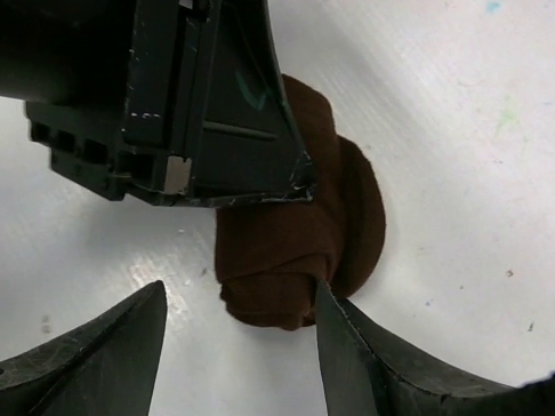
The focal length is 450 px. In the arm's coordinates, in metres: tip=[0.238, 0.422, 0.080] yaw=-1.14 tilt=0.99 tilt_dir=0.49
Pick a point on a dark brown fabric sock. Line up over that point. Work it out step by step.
Dark brown fabric sock: pixel (274, 248)
Spot straight below the gripper: (250, 295)
Gap right in the picture ≈ 0.011 m
Gap up in the picture ≈ 0.018 m
Picture right, in the arm's axes = (cos(yaw), sin(yaw)) = (cos(-1.14), sin(-1.14)) = (0.418, -0.909)
Picture up, in the arm's axes = (-sin(yaw), cos(yaw)) = (0.909, 0.418)
Move = gap right × picture right + gap up × picture up = 0.011 × (0.418, -0.909) + 0.018 × (0.909, 0.418) = (0.021, -0.002) m
New position = tip + move = (0.238, 0.422) + (0.021, -0.002) = (0.259, 0.420) m
Length of the move = √(0.021² + (-0.002)²) = 0.021 m
Lined up before the move (within 0.02 m)? 0.021 ≥ 0.02, so no
